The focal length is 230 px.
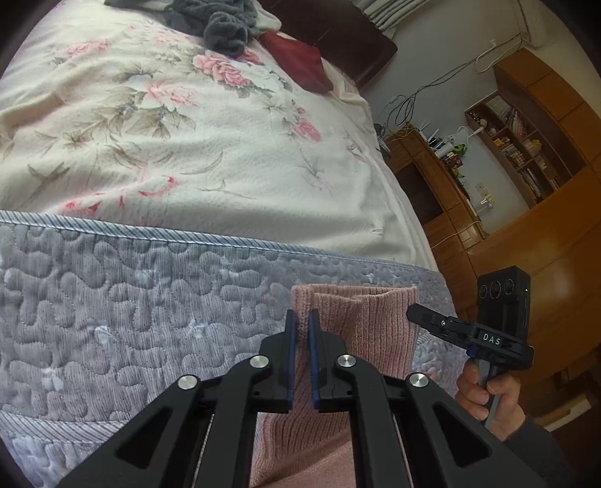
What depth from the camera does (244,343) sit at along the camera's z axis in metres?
0.190

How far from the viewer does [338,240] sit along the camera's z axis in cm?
34.4

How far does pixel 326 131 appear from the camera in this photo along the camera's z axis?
22.45 inches

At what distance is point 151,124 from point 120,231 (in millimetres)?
160

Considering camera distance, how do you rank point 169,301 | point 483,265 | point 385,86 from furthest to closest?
point 385,86, point 483,265, point 169,301

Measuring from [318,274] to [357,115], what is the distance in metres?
0.926

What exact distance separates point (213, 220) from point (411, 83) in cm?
198.6

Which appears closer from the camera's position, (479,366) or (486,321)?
(479,366)

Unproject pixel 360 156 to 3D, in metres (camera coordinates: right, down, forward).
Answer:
(0.176, -0.258, 0.636)

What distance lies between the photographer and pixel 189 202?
197 mm

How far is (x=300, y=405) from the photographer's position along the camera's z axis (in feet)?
0.441

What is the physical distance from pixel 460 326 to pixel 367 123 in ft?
3.412

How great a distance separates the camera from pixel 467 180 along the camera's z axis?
1841 mm

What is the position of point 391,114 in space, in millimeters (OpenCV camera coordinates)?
(767, -1112, 1657)

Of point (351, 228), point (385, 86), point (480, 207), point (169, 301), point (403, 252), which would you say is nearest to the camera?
point (169, 301)

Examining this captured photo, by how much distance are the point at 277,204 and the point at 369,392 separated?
0.243m

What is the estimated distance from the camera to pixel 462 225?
137.2 centimetres

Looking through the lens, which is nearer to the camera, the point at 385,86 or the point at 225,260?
the point at 225,260

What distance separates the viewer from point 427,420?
43mm

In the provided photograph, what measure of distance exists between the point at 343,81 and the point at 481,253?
136.9 centimetres

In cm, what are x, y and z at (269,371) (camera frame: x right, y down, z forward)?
(-1.1, 4.4, 7.1)

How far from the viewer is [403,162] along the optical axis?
5.847ft

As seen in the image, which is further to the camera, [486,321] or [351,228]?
[351,228]
